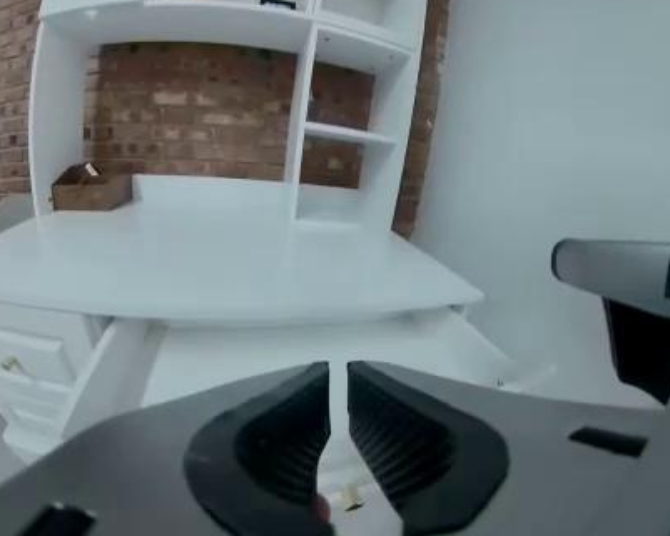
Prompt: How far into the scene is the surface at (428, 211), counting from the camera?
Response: 1.032 m

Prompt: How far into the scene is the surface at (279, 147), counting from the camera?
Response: 0.822 m

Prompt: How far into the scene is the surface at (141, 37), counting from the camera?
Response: 0.457 m

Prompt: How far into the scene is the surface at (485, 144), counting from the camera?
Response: 0.733 m

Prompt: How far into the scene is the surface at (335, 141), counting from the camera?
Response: 0.864 m

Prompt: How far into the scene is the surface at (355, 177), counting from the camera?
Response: 0.949 m

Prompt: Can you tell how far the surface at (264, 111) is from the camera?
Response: 0.750 m

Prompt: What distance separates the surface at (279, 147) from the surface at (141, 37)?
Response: 0.588 m

